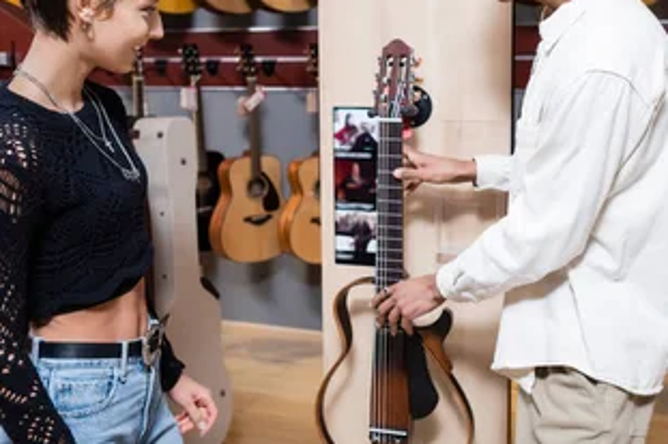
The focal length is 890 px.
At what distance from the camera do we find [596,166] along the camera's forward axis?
4.24ft

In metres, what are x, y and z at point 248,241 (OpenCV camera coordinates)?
(-0.36, 0.08, 3.77)

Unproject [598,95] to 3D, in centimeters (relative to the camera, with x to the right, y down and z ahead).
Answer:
(39, -19, 127)

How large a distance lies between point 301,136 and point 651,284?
2701 mm

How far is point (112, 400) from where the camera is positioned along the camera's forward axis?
131 centimetres

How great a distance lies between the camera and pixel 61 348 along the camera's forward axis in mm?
1274

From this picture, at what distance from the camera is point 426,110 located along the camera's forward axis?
6.03 ft

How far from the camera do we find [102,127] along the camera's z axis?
1337mm

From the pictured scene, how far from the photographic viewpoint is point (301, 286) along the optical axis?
4.14 m

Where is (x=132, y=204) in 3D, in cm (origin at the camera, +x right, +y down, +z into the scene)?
(-29, -3, 131)

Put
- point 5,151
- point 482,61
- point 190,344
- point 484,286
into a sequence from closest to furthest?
point 5,151
point 484,286
point 482,61
point 190,344

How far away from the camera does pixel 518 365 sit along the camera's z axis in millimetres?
1505

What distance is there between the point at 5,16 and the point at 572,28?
1.49m

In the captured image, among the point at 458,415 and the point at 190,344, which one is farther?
the point at 190,344

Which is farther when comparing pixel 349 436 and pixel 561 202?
pixel 349 436

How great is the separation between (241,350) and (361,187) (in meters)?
2.25

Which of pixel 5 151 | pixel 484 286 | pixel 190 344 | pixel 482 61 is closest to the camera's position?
pixel 5 151

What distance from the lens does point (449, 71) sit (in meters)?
1.82

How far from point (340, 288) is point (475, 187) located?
1.29ft

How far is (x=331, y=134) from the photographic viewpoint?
1.93 m

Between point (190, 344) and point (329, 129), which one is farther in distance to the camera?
point (190, 344)

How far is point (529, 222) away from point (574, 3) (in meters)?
0.36

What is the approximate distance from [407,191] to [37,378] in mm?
907
